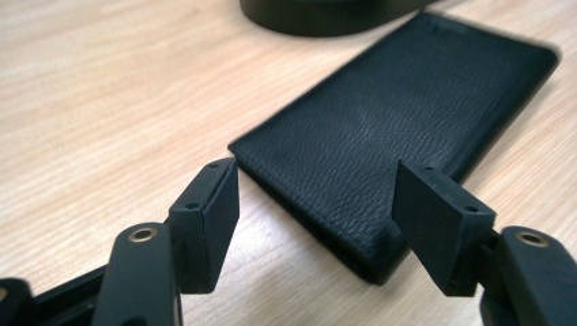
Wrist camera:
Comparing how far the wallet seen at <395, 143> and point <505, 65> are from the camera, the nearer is the wallet seen at <395, 143>.
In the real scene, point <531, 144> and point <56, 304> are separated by 21.0 cm, point to point.
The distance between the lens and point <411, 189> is 8.9 cm.
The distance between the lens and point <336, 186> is 14.0 cm.
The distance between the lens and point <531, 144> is 16.0 cm.
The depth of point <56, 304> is 5.9 cm.
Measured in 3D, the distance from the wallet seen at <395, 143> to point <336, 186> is 4.1 cm.
